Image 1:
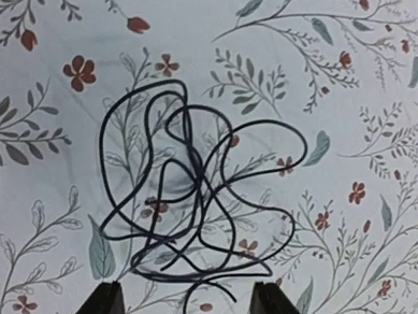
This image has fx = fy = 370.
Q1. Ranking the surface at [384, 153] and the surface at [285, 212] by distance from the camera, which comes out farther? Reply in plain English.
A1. The surface at [384, 153] is the farther one.

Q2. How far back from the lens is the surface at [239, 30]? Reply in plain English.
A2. I'd estimate 20 centimeters.

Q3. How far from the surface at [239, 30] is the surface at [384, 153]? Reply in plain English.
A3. I get 15 centimeters.

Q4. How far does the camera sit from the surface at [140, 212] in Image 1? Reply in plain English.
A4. Estimated at 19 centimeters.

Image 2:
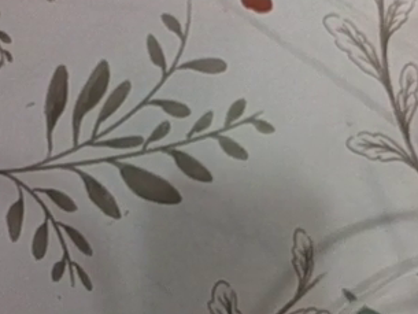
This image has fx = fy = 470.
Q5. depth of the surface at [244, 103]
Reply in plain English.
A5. Close to 10 centimeters.

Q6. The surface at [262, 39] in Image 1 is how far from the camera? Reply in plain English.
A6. Somewhere near 21 centimeters.

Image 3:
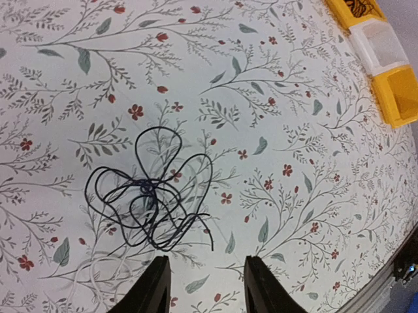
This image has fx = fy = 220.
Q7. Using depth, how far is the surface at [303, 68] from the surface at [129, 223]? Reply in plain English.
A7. Somewhere around 33 centimeters.

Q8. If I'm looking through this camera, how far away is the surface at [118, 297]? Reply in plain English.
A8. Roughly 19 centimeters.

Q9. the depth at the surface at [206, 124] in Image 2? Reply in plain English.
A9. Looks like 10 centimeters.

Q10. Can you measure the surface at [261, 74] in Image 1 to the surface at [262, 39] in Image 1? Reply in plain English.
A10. It's about 2 centimeters.

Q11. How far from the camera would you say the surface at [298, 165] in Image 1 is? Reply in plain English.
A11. 22 centimeters.

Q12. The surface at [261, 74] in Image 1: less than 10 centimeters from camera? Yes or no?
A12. no

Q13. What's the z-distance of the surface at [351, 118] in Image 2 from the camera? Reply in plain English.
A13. Around 9 centimeters.

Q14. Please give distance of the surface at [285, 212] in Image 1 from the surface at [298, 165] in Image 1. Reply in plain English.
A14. About 3 centimeters apart.

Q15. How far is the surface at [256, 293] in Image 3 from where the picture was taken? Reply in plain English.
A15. I'd estimate 8 centimeters.

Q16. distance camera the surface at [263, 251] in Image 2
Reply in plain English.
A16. About 9 centimeters.

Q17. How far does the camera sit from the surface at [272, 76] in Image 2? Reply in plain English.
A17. Around 10 centimeters.

